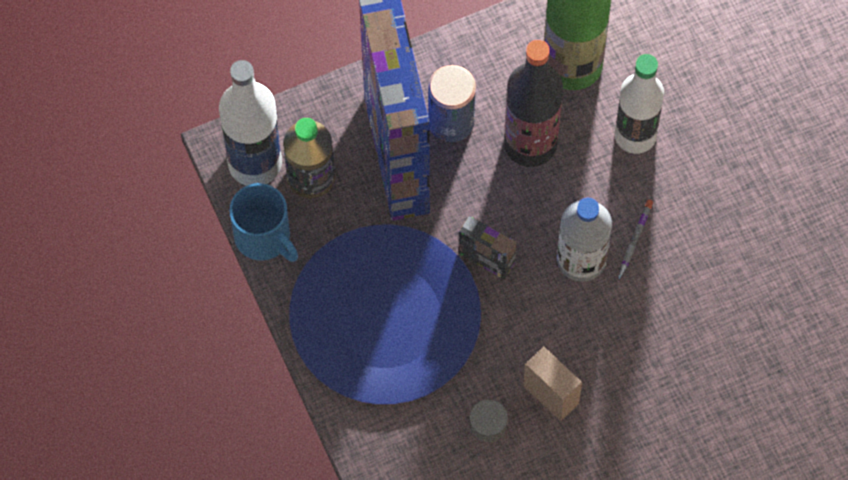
In camera coordinates, the surface at (x=20, y=351) has a depth of 468 centimeters.
The distance of the can seen at (x=451, y=103) from the bottle seen at (x=533, y=108) is about 14 centimeters.
The range from the camera to the pen seen at (x=636, y=236) is 402 centimeters.
The range from the camera to the bottle seen at (x=533, y=108) is 390 centimeters.
The picture puts the can seen at (x=451, y=103) at a depth of 398 centimeters.
The camera is separated from the mug seen at (x=261, y=223) by 404 centimeters.
